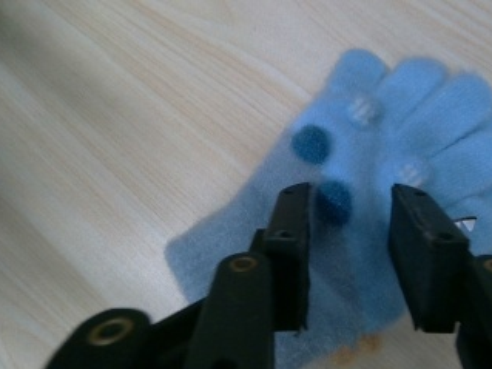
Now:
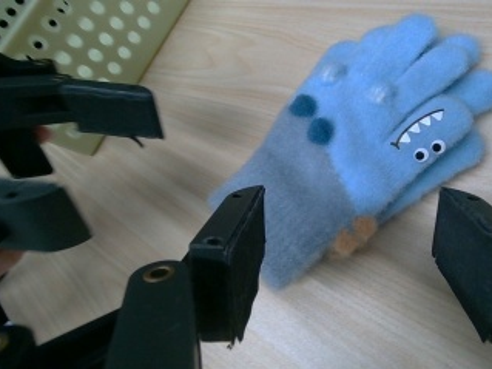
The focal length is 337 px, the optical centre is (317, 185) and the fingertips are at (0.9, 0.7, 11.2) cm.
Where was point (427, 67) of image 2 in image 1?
[471, 156]
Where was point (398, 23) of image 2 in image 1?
[456, 79]
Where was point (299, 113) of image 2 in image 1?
[306, 156]
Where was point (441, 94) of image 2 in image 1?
[477, 196]
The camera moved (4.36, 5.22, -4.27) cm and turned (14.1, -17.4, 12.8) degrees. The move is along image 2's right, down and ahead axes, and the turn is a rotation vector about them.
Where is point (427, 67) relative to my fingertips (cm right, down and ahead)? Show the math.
Same point in image 1: (471, 156)
Lens distortion: small
Corrected for the turn = (471, 156) rotated by (-14.1, 17.4, -12.8) degrees = (615, 188)
Parallax in x = 615 - 427 = 188 px
Pixels from centre = 615 - 317 = 298 px
Depth = (focal length × move right - pixels from centre × move ahead) / parallax = (337 × 4.36 - 298 × (-4.27)) / 188 = (1469.32 - (-1272.46)) / 188 = 2741.78 / 188 = 14.6 cm
Right of the camera = (x - centre x) × depth / focal length = (427 - 317) × 14.6 / 337 = 4.8 cm
Down from the camera = (y - centre y) × depth / focal length = (67 - 185) × 14.6 / 337 = -5.1 cm
From the fingertips = (right, down, depth) - fingertips = (4.8, -5.1, 14.6) - (0.9, 0.7, 11.2) = (3.9, -5.8, 3.4) cm
Would the fingertips close on that exact spot? no
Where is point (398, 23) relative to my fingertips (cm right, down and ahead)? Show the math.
Same point in image 1: (456, 79)
Lens distortion: small
Corrected for the turn = (456, 79) rotated by (-14.1, 17.4, -12.8) degrees = (560, 111)
Parallax in x = 560 - 398 = 162 px
Pixels from centre = 560 - 317 = 243 px
Depth = (focal length × move right - pixels from centre × move ahead) / parallax = (337 × 4.36 - 243 × (-4.27)) / 162 = (1469.32 - (-1037.61)) / 162 = 2506.93 / 162 = 15.5 cm
Right of the camera = (x - centre x) × depth / focal length = (398 - 317) × 15.5 / 337 = 3.7 cm
Down from the camera = (y - centre y) × depth / focal length = (23 - 185) × 15.5 / 337 = -7.5 cm
From the fingertips = (right, down, depth) - fingertips = (3.7, -7.5, 15.5) - (0.9, 0.7, 11.2) = (2.8, -8.2, 4.3) cm
Would the fingertips close on that exact spot? no
